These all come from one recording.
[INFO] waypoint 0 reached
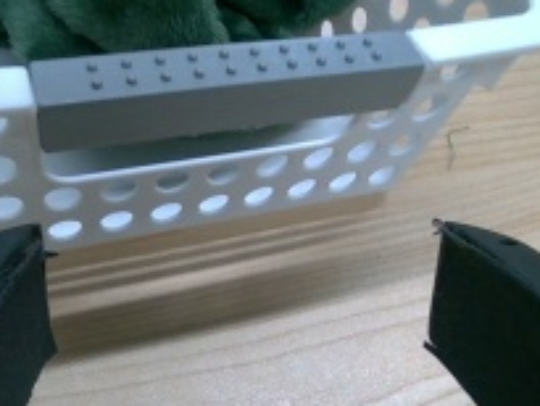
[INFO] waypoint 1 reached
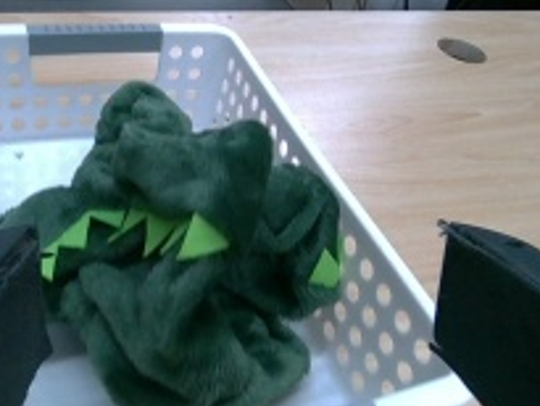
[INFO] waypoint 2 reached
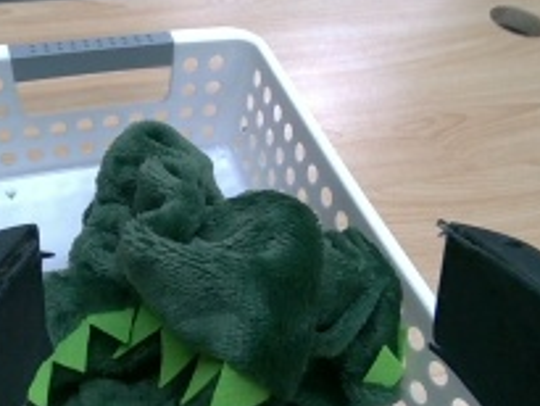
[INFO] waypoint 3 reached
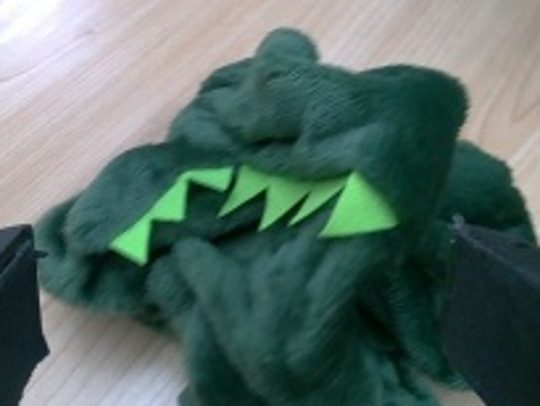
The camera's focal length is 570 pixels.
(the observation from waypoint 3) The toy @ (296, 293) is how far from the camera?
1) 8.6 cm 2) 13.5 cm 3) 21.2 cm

2

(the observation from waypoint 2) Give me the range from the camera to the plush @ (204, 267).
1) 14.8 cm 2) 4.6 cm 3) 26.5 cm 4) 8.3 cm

1

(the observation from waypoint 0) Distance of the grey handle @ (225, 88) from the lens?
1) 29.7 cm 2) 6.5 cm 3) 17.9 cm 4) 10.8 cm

4

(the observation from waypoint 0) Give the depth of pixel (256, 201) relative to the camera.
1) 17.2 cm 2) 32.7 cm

1

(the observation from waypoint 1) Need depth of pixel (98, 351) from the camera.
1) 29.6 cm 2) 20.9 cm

2

